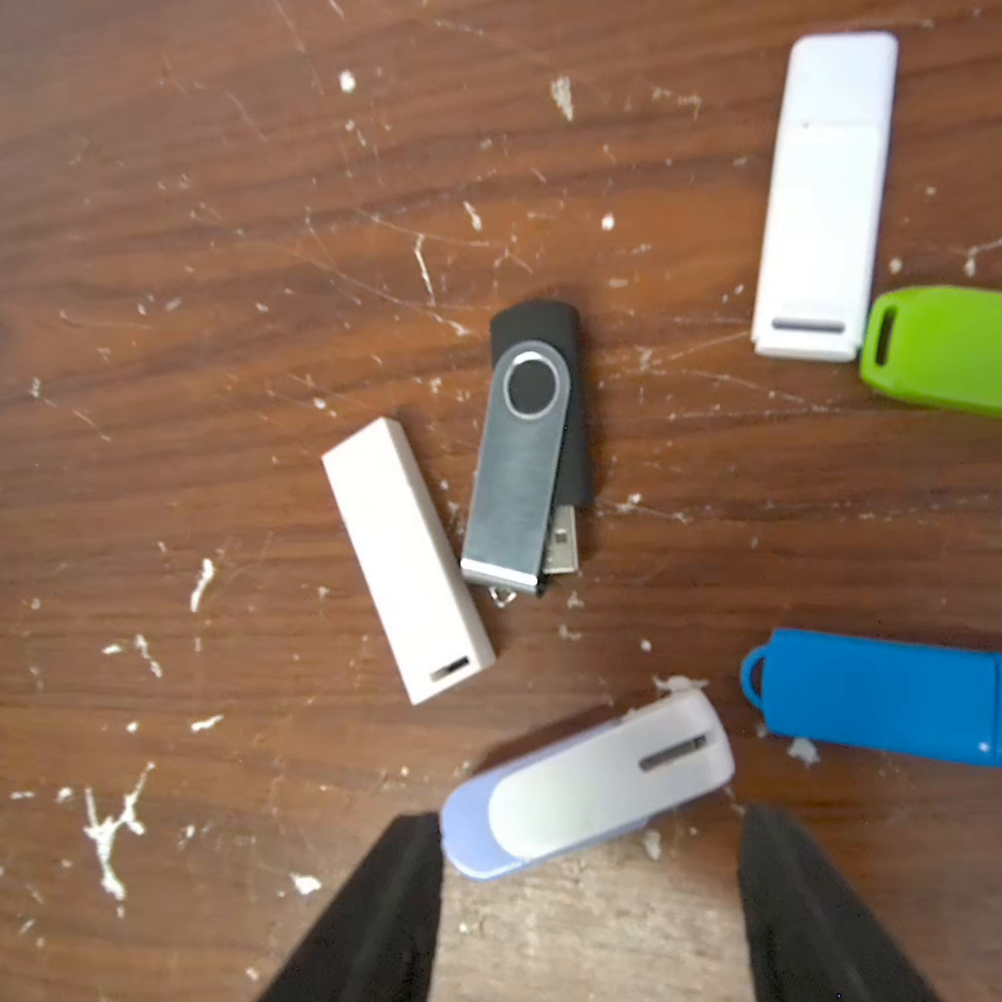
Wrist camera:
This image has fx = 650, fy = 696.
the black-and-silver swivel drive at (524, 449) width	2 centimeters
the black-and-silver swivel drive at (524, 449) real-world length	6 centimeters
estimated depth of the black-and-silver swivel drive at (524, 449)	14 centimeters
